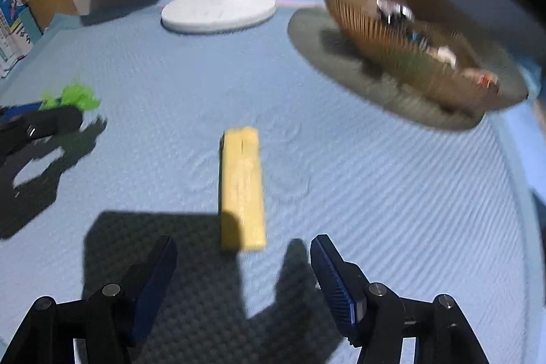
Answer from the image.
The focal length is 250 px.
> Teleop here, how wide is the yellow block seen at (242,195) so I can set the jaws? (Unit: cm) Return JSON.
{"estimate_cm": 2.4}
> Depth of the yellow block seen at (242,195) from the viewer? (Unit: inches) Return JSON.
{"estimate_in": 5.6}
